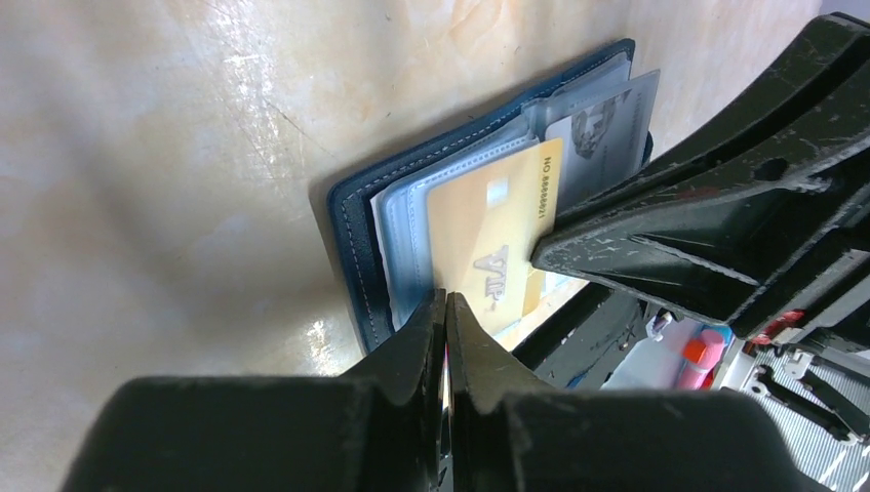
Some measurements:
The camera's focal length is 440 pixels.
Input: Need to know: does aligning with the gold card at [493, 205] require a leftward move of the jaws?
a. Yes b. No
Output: b. No
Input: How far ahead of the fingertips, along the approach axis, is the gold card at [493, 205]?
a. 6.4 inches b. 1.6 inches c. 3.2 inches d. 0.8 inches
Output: d. 0.8 inches
